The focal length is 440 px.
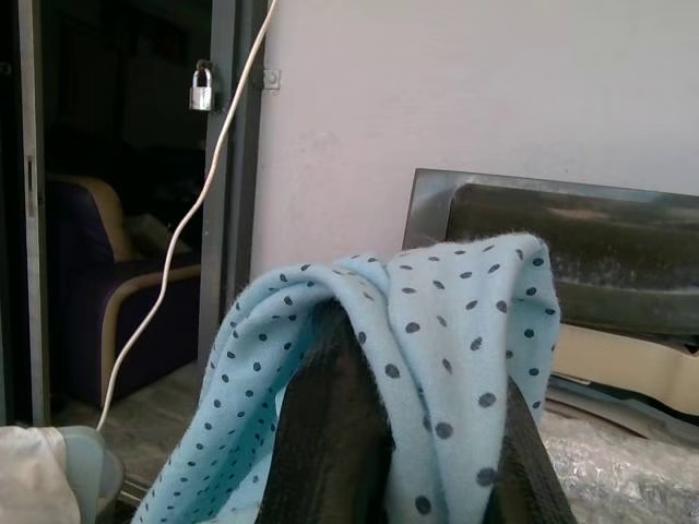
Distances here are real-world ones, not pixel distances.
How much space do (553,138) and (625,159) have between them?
0.102 meters

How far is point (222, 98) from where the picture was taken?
0.808 meters

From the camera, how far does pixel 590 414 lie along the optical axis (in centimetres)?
51.5

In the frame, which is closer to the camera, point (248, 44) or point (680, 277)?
point (680, 277)

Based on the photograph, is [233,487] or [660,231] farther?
[660,231]

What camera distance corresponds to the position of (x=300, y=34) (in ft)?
2.666

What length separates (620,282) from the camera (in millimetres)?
518

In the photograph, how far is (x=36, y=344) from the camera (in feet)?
4.036

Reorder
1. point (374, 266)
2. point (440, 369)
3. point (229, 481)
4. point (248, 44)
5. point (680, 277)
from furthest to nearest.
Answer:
point (248, 44), point (680, 277), point (229, 481), point (374, 266), point (440, 369)

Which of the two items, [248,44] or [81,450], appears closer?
[81,450]

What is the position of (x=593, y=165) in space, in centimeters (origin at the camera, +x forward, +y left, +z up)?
(65.5, -35.6, 13.7)

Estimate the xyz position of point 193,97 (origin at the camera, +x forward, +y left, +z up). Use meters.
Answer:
(0.802, 0.285, 0.291)

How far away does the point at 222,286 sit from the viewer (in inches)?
33.88

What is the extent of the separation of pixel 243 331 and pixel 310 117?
30.94 inches

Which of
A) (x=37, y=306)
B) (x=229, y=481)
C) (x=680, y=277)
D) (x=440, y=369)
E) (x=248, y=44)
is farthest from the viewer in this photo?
(x=37, y=306)

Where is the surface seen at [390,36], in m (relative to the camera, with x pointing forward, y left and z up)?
(0.754, -0.066, 0.377)

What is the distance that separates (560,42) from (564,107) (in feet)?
0.309

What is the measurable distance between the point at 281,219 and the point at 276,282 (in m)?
0.789

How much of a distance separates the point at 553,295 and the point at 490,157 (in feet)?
2.197

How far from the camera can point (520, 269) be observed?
0.076 m

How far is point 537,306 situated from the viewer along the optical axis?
8.9cm

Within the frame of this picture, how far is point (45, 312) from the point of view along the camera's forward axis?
124.6cm
